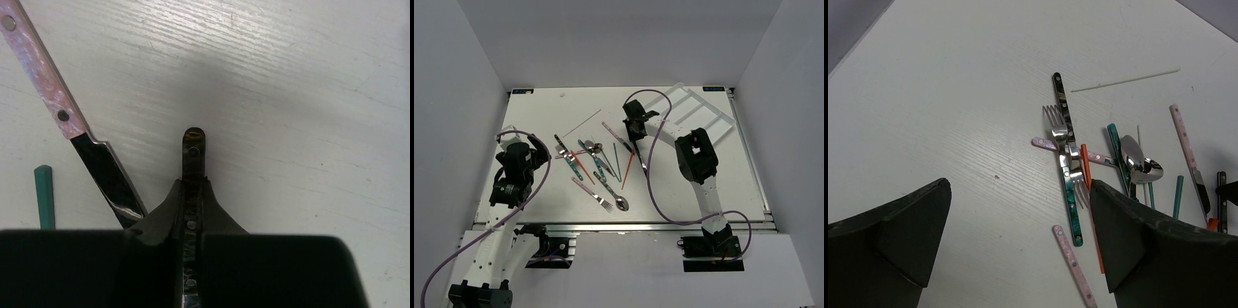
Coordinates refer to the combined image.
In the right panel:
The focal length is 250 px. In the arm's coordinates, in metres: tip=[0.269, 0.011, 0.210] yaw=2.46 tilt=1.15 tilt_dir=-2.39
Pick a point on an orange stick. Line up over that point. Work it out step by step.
Orange stick: at (1086, 167)
Spot straight below the gripper: (983, 203)
Gap right in the picture ≈ 0.146 m
Gap up in the picture ≈ 0.054 m
Picture right, in the arm's axes = (cos(yaw), sin(yaw)) = (cos(2.46), sin(2.46)) = (-0.777, 0.630)
Picture up, in the arm's axes = (-sin(yaw), cos(yaw)) = (-0.630, -0.777)
Move = gap right × picture right + gap up × picture up = 0.146 × (-0.777, 0.630) + 0.054 × (-0.630, -0.777) = (-0.147, 0.050) m
New position = tip + move = (0.269, 0.011) + (-0.147, 0.050) = (0.122, 0.061) m
Length of the move = √((-0.147)² + 0.050²) = 0.155 m
Lined up before moving (within 0.02 m)? 0.155 ≥ 0.02, so no
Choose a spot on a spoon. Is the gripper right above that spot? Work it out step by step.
Spoon: at (1139, 164)
Spot straight below the gripper: (983, 203)
Gap right in the picture ≈ 0.229 m
Gap up in the picture ≈ 0.060 m
Picture right, in the arm's axes = (cos(yaw), sin(yaw)) = (cos(2.46), sin(2.46)) = (-0.777, 0.630)
Picture up, in the arm's axes = (-sin(yaw), cos(yaw)) = (-0.630, -0.777)
Move = gap right × picture right + gap up × picture up = 0.229 × (-0.777, 0.630) + 0.060 × (-0.630, -0.777) = (-0.216, 0.098) m
New position = tip + move = (0.269, 0.011) + (-0.216, 0.098) = (0.053, 0.109) m
Length of the move = √((-0.216)² + 0.098²) = 0.237 m
Lined up (within 0.02 m)? 0.237 ≥ 0.02, so no
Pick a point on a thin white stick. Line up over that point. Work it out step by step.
Thin white stick: at (1126, 79)
Spot straight below the gripper: (983, 203)
Gap right in the picture ≈ 0.235 m
Gap up in the picture ≈ 0.213 m
Picture right, in the arm's axes = (cos(yaw), sin(yaw)) = (cos(2.46), sin(2.46)) = (-0.777, 0.630)
Picture up, in the arm's axes = (-sin(yaw), cos(yaw)) = (-0.630, -0.777)
Move = gap right × picture right + gap up × picture up = 0.235 × (-0.777, 0.630) + 0.213 × (-0.630, -0.777) = (-0.317, -0.017) m
New position = tip + move = (0.269, 0.011) + (-0.317, -0.017) = (-0.048, -0.006) m
Length of the move = √((-0.317)² + (-0.017)²) = 0.317 m
Lined up before moving (within 0.02 m)? 0.317 ≥ 0.02, so no
